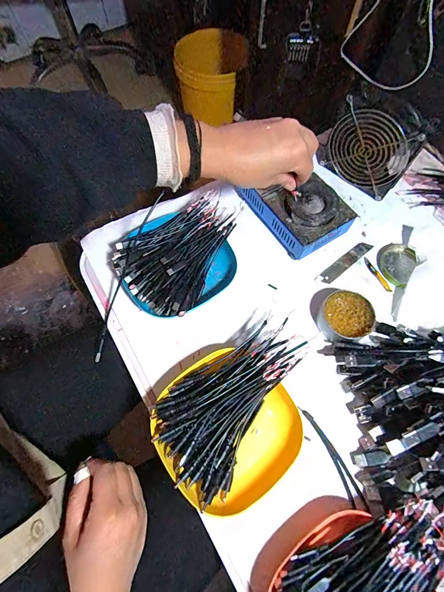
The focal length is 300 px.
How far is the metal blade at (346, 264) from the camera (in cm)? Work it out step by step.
Edges: (321, 281), (368, 244)
Real span across the line of sight ≈ 8.5 cm
Span in pixels = sqrt((368 - 321)^2 + (281 - 244)^2) = 60 px
Depth = focal length * real span / span in pixels = 300 * 8.5 / 60 = 42.5 cm
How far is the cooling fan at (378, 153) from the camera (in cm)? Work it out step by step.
Edges: (400, 97), (342, 180)
Real span across the line of sight ≈ 14.7 cm
Span in pixels = sqrt((400 - 342)^2 + (180 - 97)^2) = 101 px
Depth = focal length * real span / span in pixels = 300 * 14.7 / 101 = 43.7 cm
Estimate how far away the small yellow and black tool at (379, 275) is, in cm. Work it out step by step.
Edges: (364, 258), (391, 292)
Real span across the line of sight ≈ 6.0 cm
Span in pixels = sqrt((391 - 364)^2 + (292 - 258)^2) = 43 px
Depth = focal length * real span / span in pixels = 300 * 6.0 / 43 = 41.9 cm
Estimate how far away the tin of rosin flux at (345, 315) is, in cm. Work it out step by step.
Edges: (315, 316), (375, 316)
Real span across the line of sight ≈ 7.6 cm
Span in pixels = 375 - 315 = 60 px
Depth = focal length * real span / span in pixels = 300 * 7.6 / 60 = 38.0 cm
